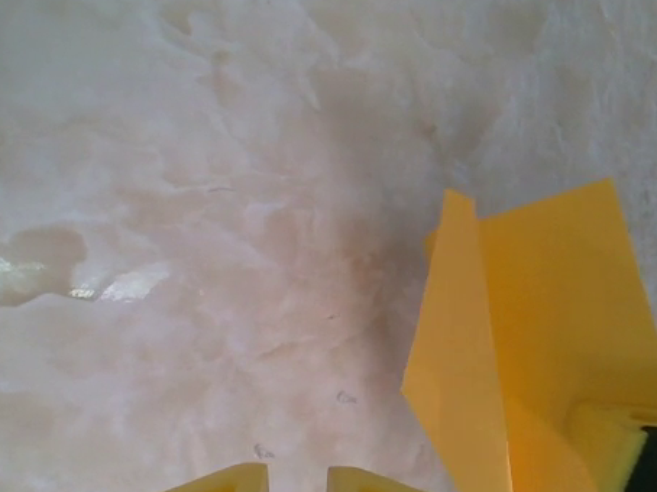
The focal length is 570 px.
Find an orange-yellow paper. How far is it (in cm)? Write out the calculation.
Pixel: (569, 336)
Endpoints: (411, 402), (654, 331)
Apparent span = √((654 − 411)² + (402 − 331)²) = 253 px
Actual span ≈ 9.2 cm
Distance from the camera = focal length × actual span ÷ apparent span = 570 × 9.2 ÷ 253 = 20.7 cm
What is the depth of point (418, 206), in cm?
31.5
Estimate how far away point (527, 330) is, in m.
0.229
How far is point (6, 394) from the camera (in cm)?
19.3
